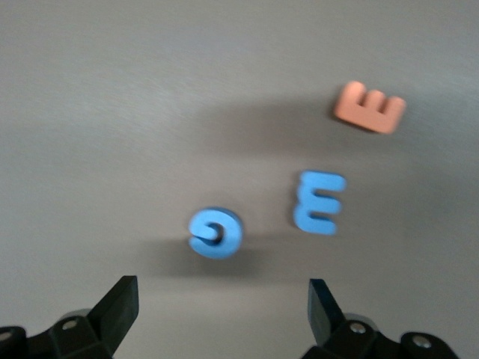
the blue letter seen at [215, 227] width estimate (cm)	3
